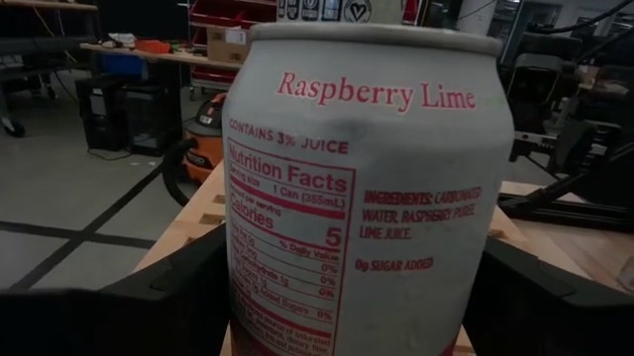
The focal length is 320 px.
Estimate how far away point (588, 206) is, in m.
0.676
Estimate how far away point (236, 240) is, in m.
0.075
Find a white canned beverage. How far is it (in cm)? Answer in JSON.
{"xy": [369, 123], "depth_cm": 5.5}
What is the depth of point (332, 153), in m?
0.057
